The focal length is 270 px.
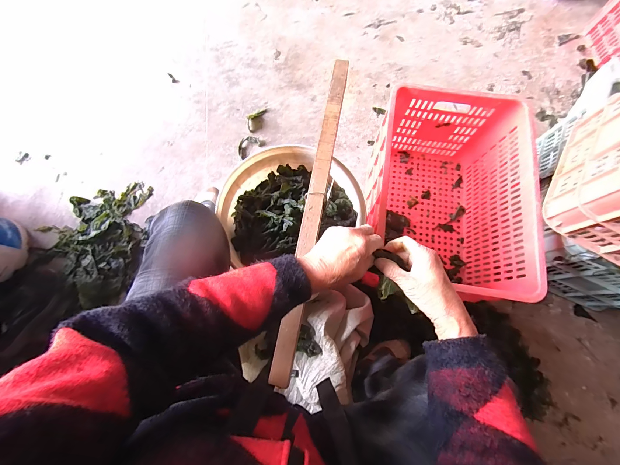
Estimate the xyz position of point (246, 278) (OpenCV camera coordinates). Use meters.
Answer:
(-0.075, 0.054, 0.319)

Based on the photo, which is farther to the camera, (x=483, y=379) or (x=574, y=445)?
(x=574, y=445)

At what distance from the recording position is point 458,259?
0.832 m

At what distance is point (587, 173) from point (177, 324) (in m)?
0.758

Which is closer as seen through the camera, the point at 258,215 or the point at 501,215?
the point at 258,215

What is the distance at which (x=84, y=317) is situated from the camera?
25.2cm

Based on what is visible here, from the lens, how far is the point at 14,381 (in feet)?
0.631

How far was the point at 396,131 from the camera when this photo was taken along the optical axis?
84.7 centimetres

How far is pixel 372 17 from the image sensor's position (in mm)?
1118

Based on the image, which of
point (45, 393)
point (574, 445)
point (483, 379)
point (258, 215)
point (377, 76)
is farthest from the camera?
point (377, 76)

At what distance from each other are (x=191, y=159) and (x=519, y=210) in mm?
972

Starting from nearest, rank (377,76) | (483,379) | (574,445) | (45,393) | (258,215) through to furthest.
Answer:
(45,393)
(483,379)
(258,215)
(574,445)
(377,76)

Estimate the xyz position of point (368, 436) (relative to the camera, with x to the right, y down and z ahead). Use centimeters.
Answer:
(7.8, 27.5, 36.3)

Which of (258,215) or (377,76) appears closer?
(258,215)

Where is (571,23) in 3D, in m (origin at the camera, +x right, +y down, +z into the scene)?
(1.076, -0.860, 1.109)

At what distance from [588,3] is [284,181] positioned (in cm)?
160.5

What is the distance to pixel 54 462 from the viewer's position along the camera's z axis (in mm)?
153

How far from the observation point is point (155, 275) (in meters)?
0.381

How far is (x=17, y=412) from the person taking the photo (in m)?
0.161

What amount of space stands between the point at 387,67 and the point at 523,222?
0.781m

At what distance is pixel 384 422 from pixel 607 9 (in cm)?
161.0

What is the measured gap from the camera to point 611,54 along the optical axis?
38.80 inches

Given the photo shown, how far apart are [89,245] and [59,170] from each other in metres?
0.323
